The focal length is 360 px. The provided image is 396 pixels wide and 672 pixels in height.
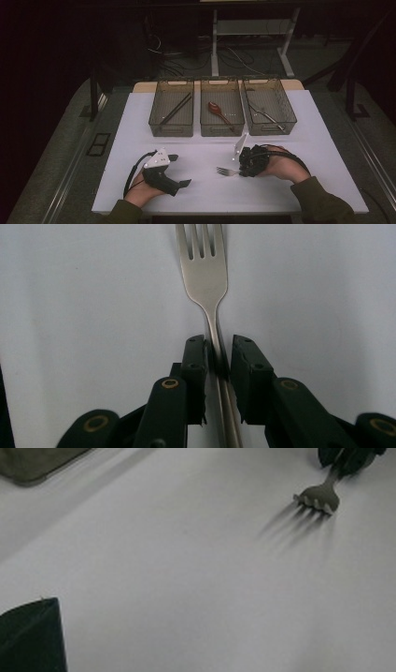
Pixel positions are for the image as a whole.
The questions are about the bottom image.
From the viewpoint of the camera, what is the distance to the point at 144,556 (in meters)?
0.176

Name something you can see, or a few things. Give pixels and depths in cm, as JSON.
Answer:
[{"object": "fork", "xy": [315, 496], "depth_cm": 21.3}]

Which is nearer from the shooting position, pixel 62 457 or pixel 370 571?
pixel 370 571

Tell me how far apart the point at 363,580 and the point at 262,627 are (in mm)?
63

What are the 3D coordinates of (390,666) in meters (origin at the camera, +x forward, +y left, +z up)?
(0.143, -0.079, -0.044)

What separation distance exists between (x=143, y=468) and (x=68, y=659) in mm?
133

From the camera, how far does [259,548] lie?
18.6 centimetres

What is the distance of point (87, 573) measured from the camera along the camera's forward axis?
16.6 centimetres

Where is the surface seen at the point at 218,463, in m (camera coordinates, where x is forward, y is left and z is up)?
(0.239, -0.013, 0.062)

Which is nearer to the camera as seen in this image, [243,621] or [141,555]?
[243,621]

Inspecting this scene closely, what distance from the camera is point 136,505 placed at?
0.665 feet

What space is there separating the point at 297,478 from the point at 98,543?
13.3 cm

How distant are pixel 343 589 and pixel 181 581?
78 mm

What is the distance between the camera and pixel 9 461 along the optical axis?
7.71 inches

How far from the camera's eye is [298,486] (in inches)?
8.94

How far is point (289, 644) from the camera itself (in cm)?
14.7

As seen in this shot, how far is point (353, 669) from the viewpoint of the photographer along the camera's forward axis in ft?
0.461
